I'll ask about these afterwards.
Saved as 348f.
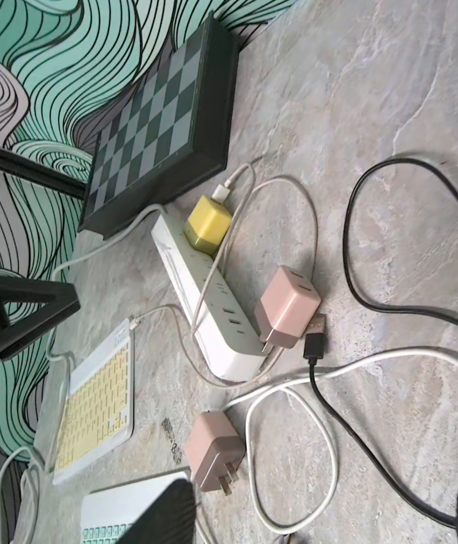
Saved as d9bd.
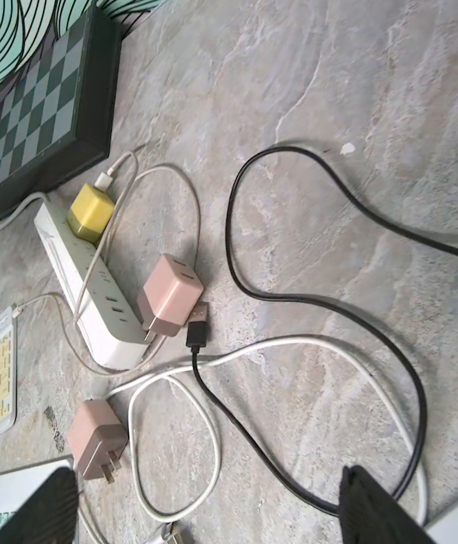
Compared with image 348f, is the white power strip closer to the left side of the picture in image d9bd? yes
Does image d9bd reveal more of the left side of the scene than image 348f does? no
